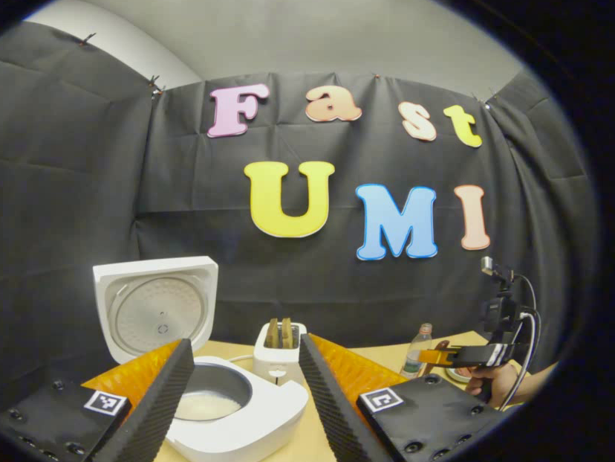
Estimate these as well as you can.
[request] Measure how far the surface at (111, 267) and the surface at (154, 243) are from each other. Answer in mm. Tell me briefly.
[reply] Close to 698 millimetres.
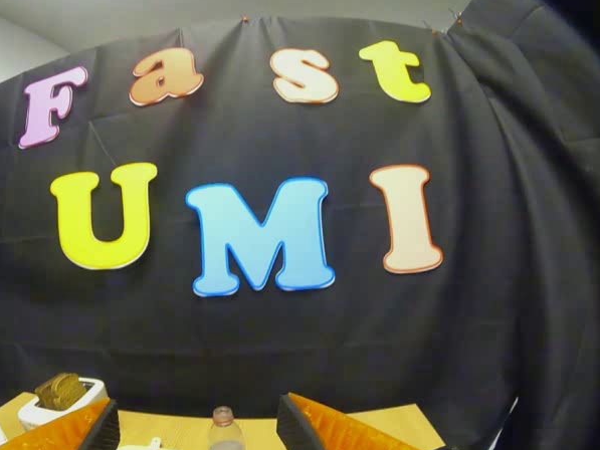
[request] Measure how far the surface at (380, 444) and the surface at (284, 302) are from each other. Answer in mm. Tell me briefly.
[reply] Close to 680 millimetres.
